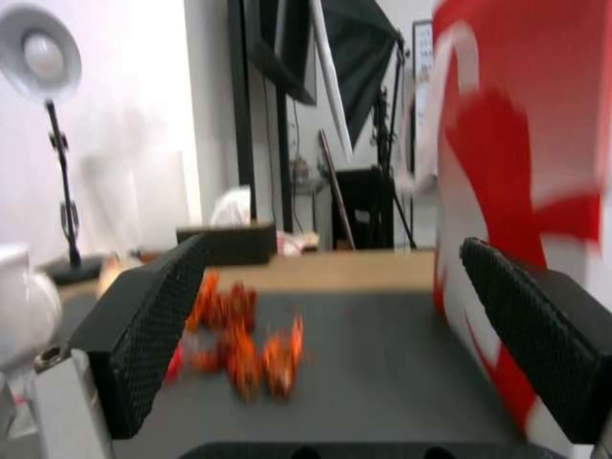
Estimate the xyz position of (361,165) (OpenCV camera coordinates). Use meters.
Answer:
(0.478, -0.442, 2.763)

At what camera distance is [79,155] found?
0.917 meters

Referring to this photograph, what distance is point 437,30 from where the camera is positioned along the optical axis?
0.290m

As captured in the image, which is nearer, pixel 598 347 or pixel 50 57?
pixel 598 347

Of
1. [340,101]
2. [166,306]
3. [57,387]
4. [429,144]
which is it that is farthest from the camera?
[340,101]

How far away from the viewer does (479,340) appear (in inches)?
12.23

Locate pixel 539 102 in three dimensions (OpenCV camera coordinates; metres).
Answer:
(0.159, -0.066, 0.210)

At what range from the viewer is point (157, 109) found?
2.803 feet

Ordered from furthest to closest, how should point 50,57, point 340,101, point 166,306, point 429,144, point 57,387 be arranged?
point 340,101 > point 50,57 > point 429,144 > point 166,306 > point 57,387

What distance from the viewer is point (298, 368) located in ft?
1.212

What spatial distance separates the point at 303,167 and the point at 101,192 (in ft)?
4.070

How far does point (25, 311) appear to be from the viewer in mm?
418

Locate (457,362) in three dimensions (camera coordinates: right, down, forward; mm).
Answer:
(174, 114, 357)

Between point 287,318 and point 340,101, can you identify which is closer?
point 287,318

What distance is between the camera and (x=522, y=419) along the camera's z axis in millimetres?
258

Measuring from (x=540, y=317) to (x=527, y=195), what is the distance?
0.185 meters

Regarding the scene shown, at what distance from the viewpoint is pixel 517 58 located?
221 millimetres

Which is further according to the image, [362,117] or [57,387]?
[362,117]

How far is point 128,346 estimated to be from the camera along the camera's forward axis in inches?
2.80

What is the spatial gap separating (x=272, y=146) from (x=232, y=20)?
0.491 meters

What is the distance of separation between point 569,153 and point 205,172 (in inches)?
33.59

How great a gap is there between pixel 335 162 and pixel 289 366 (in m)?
2.534
